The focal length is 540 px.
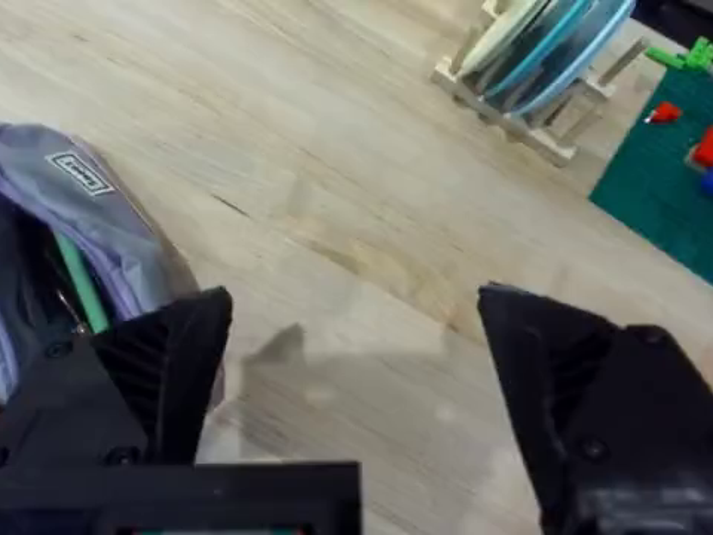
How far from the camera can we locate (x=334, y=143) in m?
0.417

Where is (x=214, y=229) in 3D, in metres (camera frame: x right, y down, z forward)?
(-0.104, -0.028, 0.395)

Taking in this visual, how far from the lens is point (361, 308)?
396mm

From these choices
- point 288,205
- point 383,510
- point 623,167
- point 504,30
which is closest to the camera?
point 504,30

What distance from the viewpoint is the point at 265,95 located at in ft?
1.372

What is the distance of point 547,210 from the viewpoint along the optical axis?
425 millimetres

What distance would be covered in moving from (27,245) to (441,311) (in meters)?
0.278

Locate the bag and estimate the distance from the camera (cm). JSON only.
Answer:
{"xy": [92, 237], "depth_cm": 29.2}

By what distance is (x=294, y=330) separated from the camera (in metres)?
0.388

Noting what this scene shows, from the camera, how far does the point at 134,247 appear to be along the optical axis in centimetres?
30.7

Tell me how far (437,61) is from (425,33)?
2.7cm

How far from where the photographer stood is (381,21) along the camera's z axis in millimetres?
440

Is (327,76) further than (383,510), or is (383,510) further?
(327,76)

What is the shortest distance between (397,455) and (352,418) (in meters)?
0.040

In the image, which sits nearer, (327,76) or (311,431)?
(311,431)

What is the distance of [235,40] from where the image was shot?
0.424m

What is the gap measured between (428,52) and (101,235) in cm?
29.0

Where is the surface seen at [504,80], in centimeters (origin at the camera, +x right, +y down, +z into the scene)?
(9.9, -12.5, 36.4)
